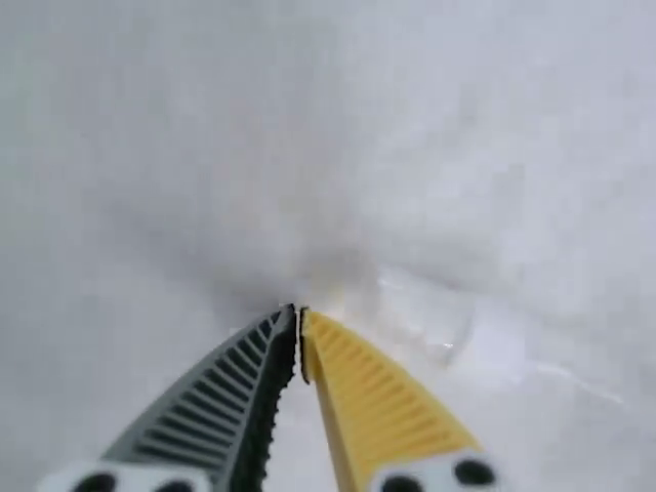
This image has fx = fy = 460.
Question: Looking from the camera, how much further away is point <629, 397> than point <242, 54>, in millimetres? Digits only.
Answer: 32

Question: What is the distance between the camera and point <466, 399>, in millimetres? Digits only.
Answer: 139

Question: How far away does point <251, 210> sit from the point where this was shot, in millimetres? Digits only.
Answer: 120

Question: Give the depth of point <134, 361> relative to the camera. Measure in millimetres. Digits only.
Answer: 131

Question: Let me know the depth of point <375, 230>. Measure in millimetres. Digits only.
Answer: 123

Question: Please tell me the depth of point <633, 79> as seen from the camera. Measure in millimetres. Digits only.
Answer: 114

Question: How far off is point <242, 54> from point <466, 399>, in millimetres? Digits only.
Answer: 114

